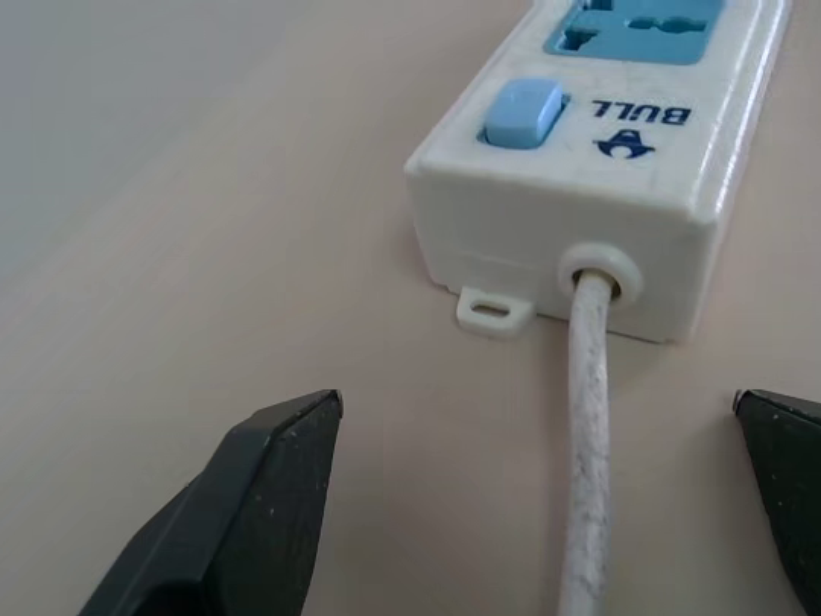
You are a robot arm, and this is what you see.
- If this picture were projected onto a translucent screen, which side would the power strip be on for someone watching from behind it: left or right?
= left
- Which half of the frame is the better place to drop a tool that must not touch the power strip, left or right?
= left
